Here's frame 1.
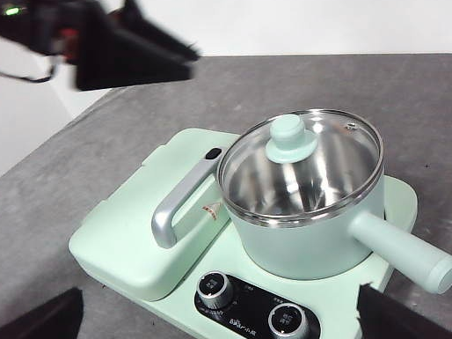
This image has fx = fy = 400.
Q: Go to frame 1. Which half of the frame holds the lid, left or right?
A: right
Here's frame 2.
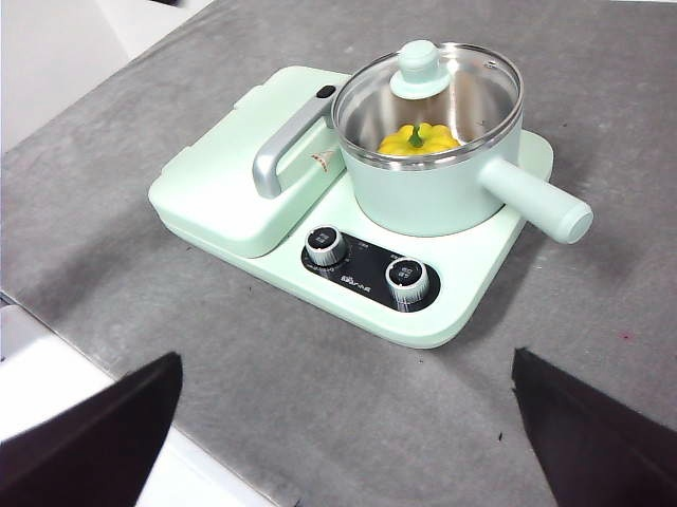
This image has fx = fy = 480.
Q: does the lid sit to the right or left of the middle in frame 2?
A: right
